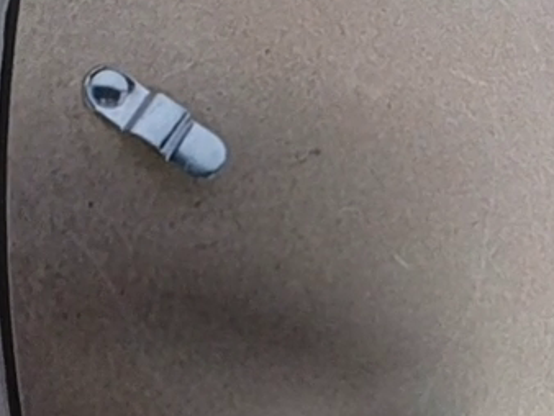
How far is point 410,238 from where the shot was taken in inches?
4.94

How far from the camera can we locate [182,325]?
97 millimetres

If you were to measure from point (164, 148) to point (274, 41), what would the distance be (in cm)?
3.3

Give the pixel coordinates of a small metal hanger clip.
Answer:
[156,122]

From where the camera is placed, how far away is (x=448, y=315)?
0.130 meters

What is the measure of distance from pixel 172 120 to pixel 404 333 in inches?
2.69

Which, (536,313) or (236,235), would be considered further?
(536,313)

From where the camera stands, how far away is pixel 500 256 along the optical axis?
14.2 cm

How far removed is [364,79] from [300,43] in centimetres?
1.7

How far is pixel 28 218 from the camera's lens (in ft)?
0.284

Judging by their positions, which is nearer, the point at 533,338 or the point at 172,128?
the point at 172,128

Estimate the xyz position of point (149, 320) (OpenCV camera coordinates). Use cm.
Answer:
(-2.2, 1.9, 9.4)

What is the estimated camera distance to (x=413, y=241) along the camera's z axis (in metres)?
0.126

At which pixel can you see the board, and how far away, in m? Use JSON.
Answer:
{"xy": [361, 277], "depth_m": 0.117}

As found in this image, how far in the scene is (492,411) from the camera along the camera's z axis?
13.5cm

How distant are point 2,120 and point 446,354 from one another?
0.358ft

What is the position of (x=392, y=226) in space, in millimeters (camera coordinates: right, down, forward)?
(26, 4, 123)

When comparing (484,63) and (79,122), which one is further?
(484,63)

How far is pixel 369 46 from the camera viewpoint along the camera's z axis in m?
0.125
